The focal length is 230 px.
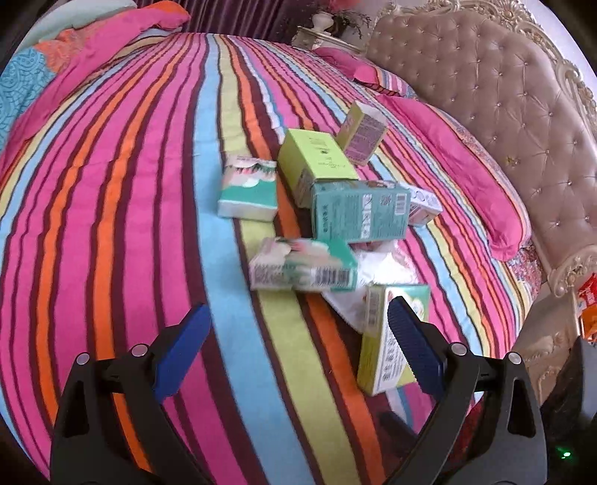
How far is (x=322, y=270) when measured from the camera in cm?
14.4

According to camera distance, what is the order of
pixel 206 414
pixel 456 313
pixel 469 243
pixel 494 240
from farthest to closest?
pixel 494 240
pixel 469 243
pixel 456 313
pixel 206 414

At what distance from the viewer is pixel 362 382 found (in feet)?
0.488

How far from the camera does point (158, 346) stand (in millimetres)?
69

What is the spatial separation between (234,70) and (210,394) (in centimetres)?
59.8

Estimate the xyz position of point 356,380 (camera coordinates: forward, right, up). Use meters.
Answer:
(0.156, 0.046, -0.110)

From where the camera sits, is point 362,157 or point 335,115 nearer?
point 362,157

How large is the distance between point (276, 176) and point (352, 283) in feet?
0.512

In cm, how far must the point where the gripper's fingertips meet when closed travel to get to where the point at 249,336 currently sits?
5.0

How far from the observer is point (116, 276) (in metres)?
0.133

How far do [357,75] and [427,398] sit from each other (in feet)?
3.379

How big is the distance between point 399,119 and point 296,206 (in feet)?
2.091

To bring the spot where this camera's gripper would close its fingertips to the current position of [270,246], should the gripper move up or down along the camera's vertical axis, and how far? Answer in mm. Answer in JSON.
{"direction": "up", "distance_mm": 32}

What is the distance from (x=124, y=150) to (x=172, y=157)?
6.7cm

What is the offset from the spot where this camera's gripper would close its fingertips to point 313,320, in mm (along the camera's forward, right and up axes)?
(44, 12, -27)

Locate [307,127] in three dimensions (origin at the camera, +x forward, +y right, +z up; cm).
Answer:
(34.3, 1.5, 19.0)

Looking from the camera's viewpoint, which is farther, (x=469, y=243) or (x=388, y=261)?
(x=469, y=243)

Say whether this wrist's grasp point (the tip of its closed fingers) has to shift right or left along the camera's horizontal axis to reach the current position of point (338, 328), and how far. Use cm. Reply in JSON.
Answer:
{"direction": "right", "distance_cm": 3.3}

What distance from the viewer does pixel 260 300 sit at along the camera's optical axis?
0.552ft

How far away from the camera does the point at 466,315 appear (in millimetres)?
243

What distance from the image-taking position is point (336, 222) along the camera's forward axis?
18.5cm

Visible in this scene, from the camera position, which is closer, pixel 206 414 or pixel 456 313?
pixel 206 414

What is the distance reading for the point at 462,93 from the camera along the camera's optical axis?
2.184 ft

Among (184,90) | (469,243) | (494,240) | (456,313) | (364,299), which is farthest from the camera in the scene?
(494,240)

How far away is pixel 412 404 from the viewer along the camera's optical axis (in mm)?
155

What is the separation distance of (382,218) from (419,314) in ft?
0.278

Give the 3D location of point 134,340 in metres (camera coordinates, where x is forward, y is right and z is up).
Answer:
(0.116, -0.111, -0.067)
